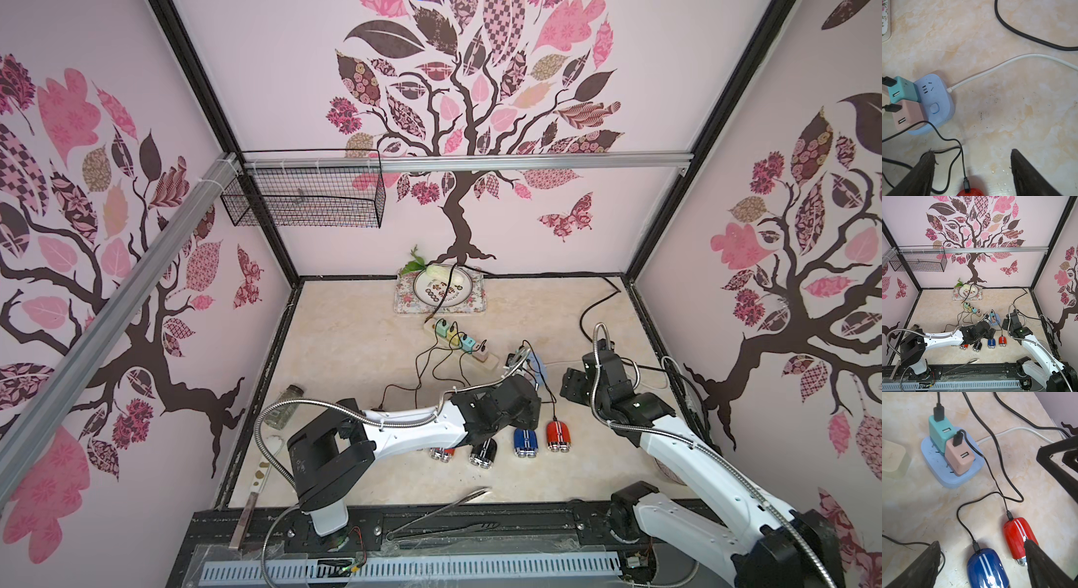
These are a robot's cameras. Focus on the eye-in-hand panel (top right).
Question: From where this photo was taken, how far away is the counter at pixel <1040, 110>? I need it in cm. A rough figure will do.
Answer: 21cm

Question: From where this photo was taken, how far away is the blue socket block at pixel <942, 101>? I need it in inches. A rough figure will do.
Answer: 8in

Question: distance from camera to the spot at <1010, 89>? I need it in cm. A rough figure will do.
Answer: 22cm

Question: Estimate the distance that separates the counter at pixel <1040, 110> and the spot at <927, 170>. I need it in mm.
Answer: 199mm

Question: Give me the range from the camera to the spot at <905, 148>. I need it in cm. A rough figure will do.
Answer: 22cm

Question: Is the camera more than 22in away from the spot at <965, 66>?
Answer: no

